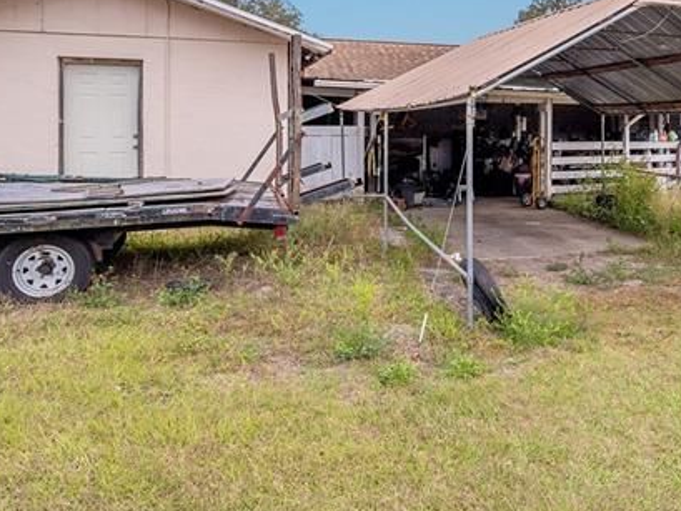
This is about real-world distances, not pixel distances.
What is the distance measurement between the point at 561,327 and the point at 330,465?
7.94ft

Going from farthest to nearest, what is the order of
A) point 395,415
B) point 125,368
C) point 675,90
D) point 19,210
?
1. point 675,90
2. point 19,210
3. point 125,368
4. point 395,415

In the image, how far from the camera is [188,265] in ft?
28.1

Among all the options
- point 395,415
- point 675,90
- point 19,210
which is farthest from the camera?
point 675,90

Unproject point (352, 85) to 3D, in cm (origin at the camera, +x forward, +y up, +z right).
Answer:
(1486, 324, 25)

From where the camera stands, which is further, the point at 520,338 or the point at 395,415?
the point at 520,338

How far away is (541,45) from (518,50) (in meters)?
0.59

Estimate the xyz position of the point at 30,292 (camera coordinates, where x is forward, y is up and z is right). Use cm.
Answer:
(738, -23, -243)

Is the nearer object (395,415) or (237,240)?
(395,415)

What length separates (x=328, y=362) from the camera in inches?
209

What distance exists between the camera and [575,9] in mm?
7451

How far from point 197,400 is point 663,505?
102 inches

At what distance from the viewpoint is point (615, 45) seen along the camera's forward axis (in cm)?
825

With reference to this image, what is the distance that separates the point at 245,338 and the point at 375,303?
1.15m

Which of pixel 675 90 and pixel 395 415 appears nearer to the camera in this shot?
pixel 395 415

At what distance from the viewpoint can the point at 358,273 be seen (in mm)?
7589

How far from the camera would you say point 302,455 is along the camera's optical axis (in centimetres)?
392

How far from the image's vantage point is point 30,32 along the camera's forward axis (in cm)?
1077

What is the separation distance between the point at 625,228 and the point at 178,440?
8.02 meters

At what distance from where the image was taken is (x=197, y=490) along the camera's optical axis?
3692 millimetres

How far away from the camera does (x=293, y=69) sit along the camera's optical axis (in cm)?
773

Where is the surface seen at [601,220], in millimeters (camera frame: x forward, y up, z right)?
(11532, 496, 4030)

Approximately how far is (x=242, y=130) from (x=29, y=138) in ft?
8.30
